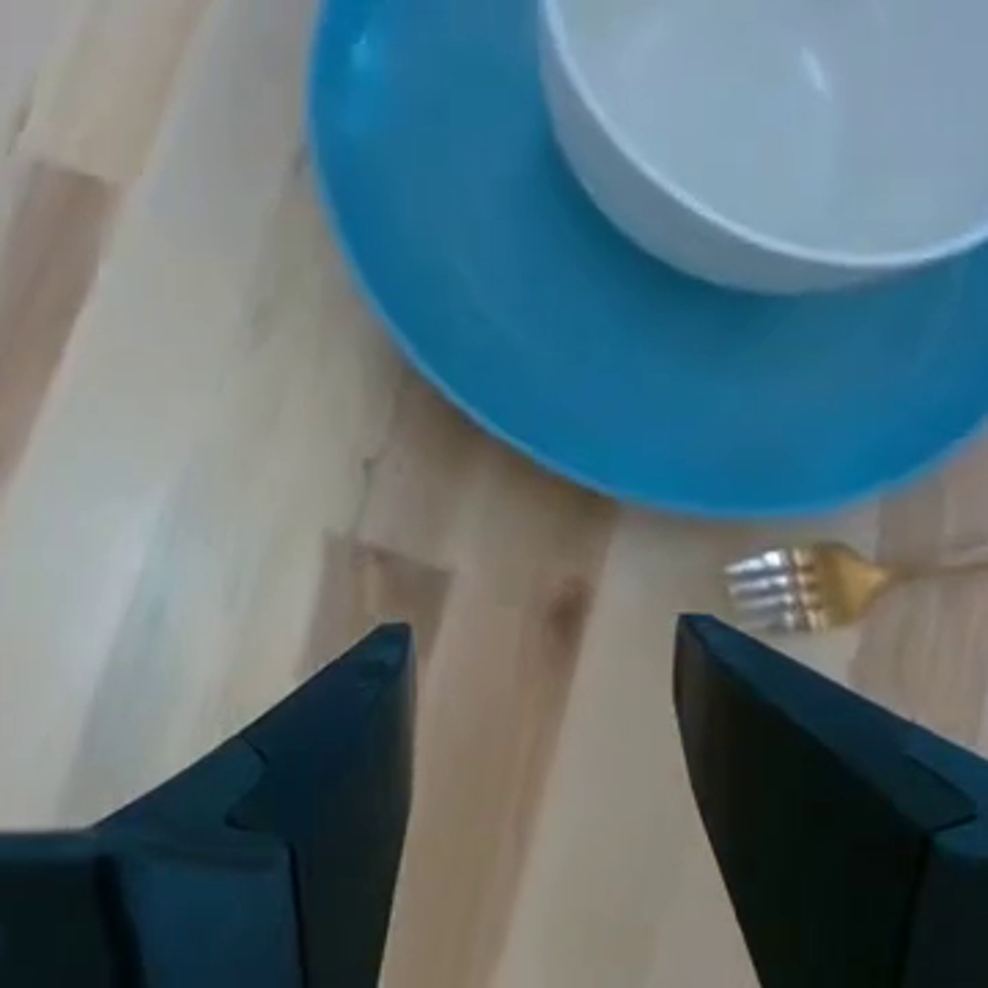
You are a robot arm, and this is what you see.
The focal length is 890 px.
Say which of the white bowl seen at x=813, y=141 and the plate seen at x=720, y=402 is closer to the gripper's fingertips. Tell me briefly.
My pick is the plate.

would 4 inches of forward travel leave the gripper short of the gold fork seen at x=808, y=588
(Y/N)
Y

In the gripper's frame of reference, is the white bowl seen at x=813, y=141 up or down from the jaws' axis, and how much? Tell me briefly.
Move 2.7 inches up.

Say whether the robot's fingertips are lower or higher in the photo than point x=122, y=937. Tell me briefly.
In the photo, the robot's fingertips appear higher than point x=122, y=937.

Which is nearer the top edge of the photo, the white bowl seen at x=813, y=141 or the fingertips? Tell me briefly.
The white bowl seen at x=813, y=141 is closer to the top edge than the fingertips.

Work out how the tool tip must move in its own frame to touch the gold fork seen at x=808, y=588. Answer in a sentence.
Move 4.0 inches to the right, 2.6 inches down and 6.3 inches forward.

